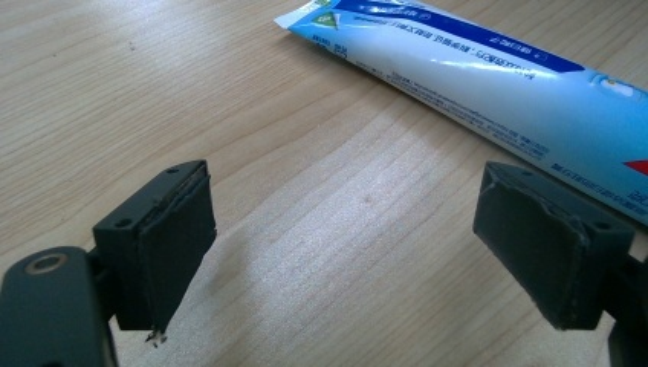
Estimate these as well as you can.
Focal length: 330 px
The direct distance between the point at 427,328 and the bench at pixel 115,92 works out to 6.4 inches.
The straight-line distance between the point at 373,308 and the point at 213,69 is 5.0 inches.
With the point at 311,201 set to zero depth, the bench at pixel 115,92 sits at 0.9 inches.
